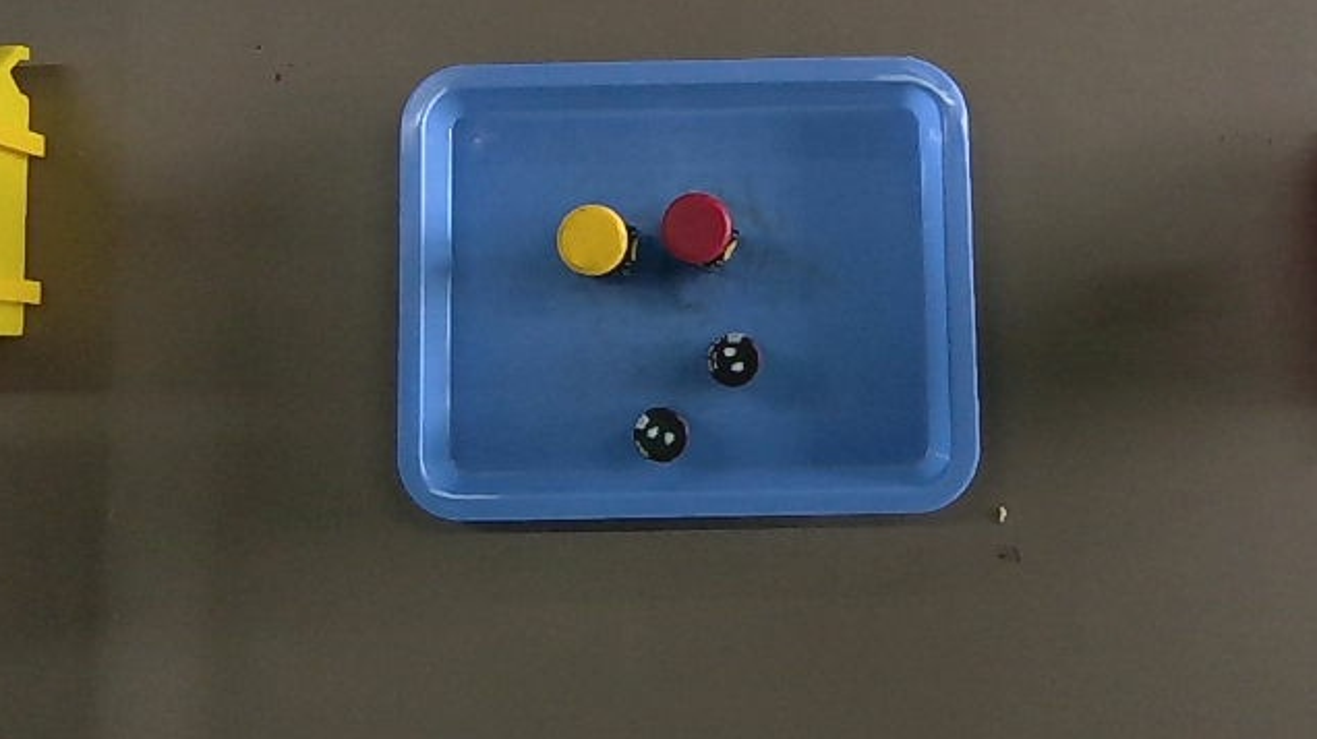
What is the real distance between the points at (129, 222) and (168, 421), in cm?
12.1
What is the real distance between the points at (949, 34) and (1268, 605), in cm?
38.7
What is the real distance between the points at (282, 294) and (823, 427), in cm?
33.3
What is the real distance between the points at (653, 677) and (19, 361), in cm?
41.8
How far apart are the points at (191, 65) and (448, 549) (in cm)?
33.2
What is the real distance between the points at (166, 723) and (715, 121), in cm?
47.2
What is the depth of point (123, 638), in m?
0.816
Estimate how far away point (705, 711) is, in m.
0.821
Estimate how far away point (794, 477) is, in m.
0.823
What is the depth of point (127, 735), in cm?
81.3
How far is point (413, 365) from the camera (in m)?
0.839
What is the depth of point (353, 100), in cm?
86.8
